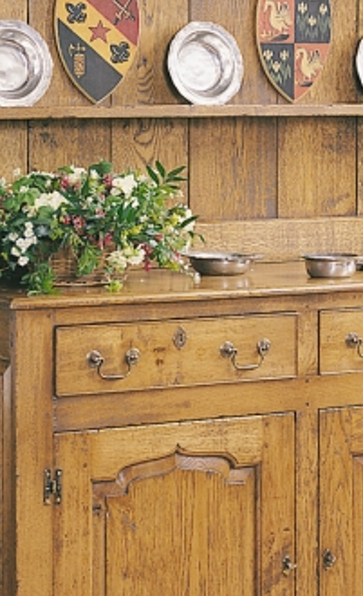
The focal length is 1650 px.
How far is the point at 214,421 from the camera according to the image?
3527 mm

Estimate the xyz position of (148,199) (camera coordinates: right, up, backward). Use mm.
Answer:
(-69, 209, -3495)

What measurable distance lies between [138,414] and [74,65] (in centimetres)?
87

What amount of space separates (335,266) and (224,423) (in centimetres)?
44

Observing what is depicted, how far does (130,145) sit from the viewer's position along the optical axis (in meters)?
3.90

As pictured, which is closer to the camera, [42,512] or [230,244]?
[42,512]

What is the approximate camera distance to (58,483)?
134 inches

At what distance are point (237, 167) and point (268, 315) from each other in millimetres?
602

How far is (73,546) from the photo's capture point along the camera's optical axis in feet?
11.2

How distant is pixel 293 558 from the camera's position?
3.63 metres

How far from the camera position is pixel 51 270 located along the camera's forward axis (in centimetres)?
339

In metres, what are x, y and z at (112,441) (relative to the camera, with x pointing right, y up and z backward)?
(-0.14, -0.30, -3.43)

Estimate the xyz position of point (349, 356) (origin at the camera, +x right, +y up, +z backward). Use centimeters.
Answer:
(37, -13, -365)

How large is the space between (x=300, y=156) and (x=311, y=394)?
2.43ft

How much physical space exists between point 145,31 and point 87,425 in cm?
102

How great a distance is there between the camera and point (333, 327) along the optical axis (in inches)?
143

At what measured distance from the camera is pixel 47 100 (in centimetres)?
380

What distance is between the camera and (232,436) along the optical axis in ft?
11.6

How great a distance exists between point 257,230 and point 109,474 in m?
0.87
